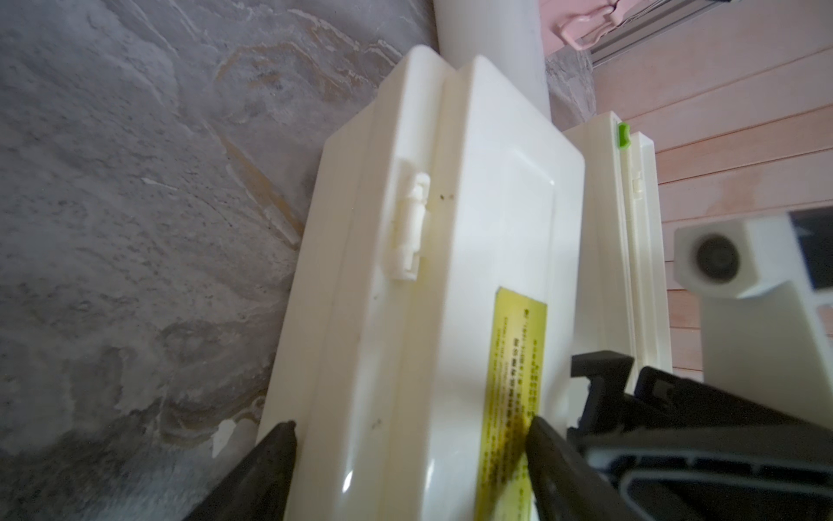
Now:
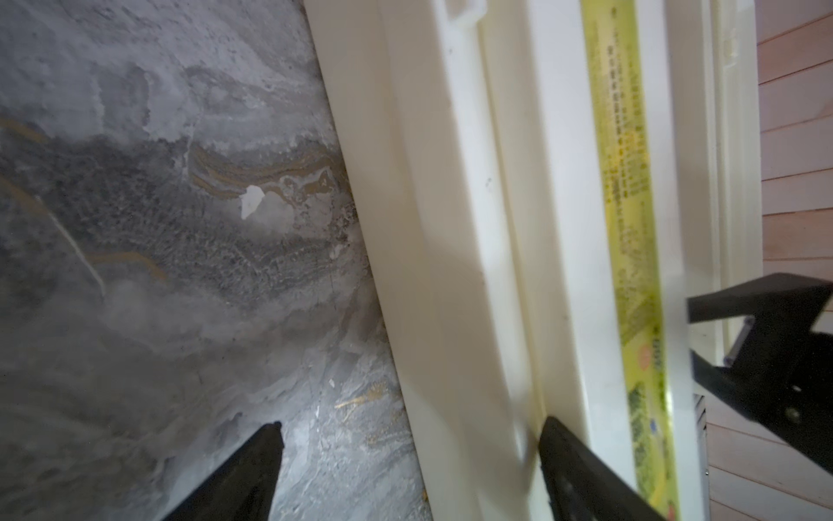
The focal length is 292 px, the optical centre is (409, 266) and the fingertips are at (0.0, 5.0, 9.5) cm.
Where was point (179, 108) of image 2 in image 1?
[153, 372]
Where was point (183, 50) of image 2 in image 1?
[160, 313]
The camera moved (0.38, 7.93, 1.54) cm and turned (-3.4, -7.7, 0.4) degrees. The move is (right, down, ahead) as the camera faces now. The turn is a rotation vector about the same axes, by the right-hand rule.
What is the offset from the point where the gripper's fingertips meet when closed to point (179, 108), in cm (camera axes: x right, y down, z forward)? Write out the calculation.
Match in image 1: (153, 372)
Lens distortion: small
Without the rotation = (153, 372) rotated by (3.4, 7.7, -0.4) degrees = (220, 345)
Disparity in y = 345 - 108 = 237 px
Pixels from centre = 345 - 266 = 79 px
Depth = (focal length · move down - pixels from centre · move ahead) / disparity = (292 · 7.93 - 79 · 1.54) / 237 = (2315.56 - 121.66) / 237 = 2193.9 / 237 = 9.3 cm
Right of the camera ≈ -7.3 cm
Down from the camera ≈ -4.7 cm
Offset = (right, down, depth) - fingertips = (-7.3, -4.7, 9.3) - (0.0, 5.0, 9.5) = (-7.3, -9.7, -0.2) cm
Between the fingers? no
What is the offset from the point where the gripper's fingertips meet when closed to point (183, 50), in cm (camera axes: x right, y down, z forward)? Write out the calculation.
Match in image 1: (160, 313)
Lens distortion: small
Without the rotation = (160, 313) rotated by (3.4, 7.7, -0.4) degrees = (223, 293)
Disparity in y = 293 - 50 = 243 px
Pixels from centre = 293 - 266 = 27 px
Depth = (focal length · move down - pixels from centre · move ahead) / disparity = (292 · 7.93 - 27 · 1.54) / 243 = (2315.56 - 41.58) / 243 = 2273.98 / 243 = 9.4 cm
Right of the camera ≈ -7.3 cm
Down from the camera ≈ -6.5 cm
Offset = (right, down, depth) - fingertips = (-7.3, -6.5, 9.4) - (0.0, 5.0, 9.5) = (-7.3, -11.5, -0.1) cm
Between the fingers? no
